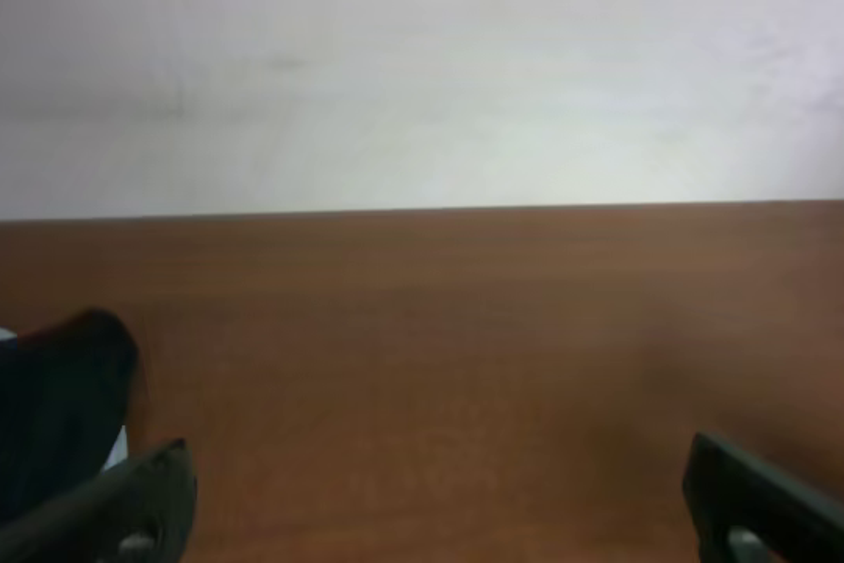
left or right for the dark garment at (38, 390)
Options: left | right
left
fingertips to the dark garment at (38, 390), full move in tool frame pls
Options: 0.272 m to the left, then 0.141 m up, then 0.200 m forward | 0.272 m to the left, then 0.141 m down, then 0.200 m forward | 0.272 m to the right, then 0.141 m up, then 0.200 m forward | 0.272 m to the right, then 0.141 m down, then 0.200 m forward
0.272 m to the left, then 0.141 m down, then 0.200 m forward
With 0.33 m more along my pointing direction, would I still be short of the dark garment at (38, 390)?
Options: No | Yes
No
